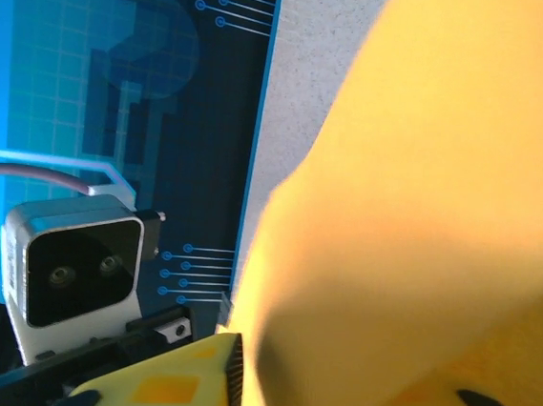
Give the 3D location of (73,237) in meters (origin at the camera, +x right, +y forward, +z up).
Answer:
(-0.072, 0.135, -0.013)

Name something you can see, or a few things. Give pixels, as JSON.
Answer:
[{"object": "paper", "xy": [422, 218]}]

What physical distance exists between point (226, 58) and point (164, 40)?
0.366ft

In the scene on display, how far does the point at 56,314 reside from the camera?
0.487 feet

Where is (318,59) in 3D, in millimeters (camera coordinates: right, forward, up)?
(61, 494, 188)

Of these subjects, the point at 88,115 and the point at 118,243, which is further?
the point at 88,115

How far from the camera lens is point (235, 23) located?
685 mm

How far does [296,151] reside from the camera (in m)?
0.525

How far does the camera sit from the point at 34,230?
12.8cm

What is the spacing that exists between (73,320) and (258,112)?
0.614 metres

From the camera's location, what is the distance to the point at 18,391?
0.131m

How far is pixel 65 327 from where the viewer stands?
15.4 cm

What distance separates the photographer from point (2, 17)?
570 millimetres

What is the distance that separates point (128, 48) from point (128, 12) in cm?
5.6

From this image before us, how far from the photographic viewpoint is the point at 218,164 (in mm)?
717

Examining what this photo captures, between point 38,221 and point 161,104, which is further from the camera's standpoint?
point 161,104

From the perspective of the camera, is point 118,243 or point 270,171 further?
point 270,171

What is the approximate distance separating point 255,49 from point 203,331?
0.571 meters
